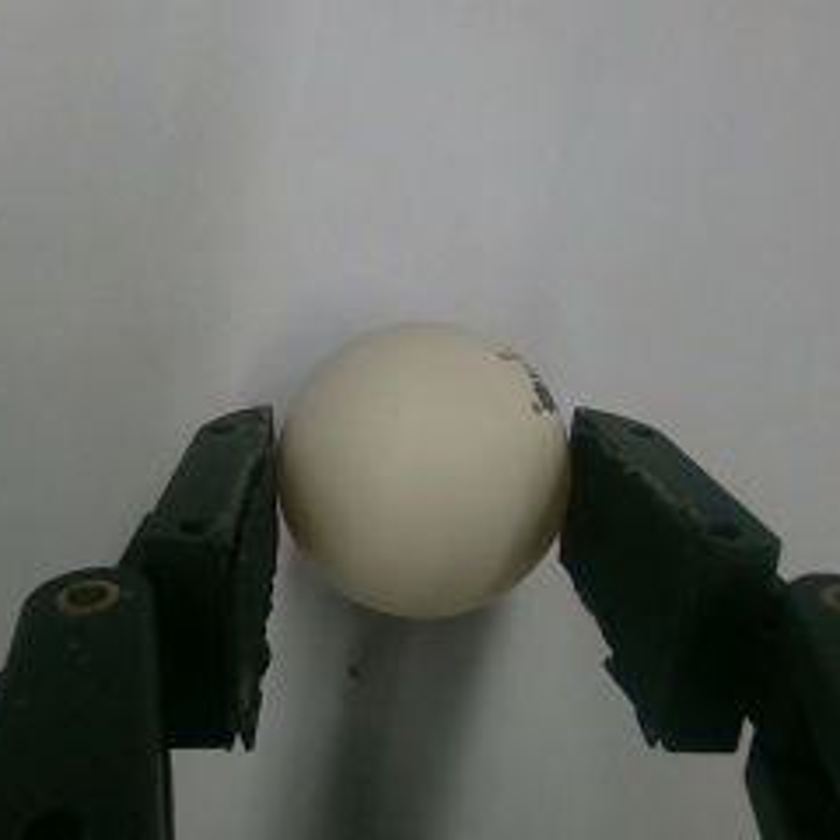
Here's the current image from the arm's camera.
Prompt: Tell me the width of the ping-pong ball in the real world. [cm]
Response: Around 3.4cm, I'd say.

Prompt: How far into the scene is the ping-pong ball, counting from the camera? [cm]
Response: The depth is 8.1cm.

